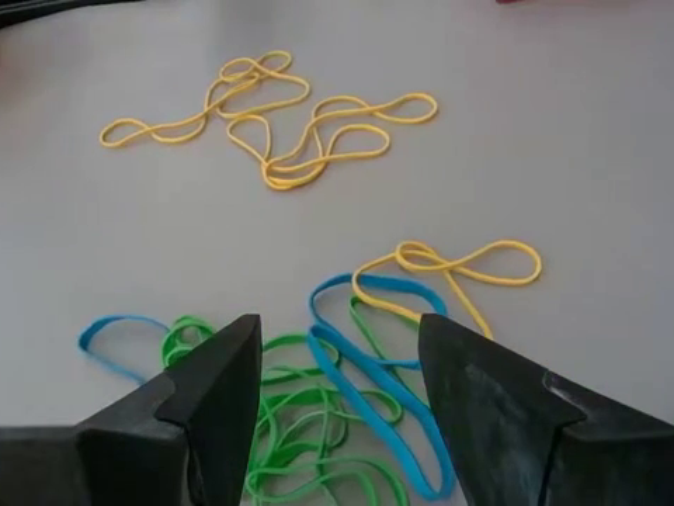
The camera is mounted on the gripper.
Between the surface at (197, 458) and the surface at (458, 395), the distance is 49 mm.
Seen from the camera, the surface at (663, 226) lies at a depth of 242 mm.
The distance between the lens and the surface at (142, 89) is 356 mm.
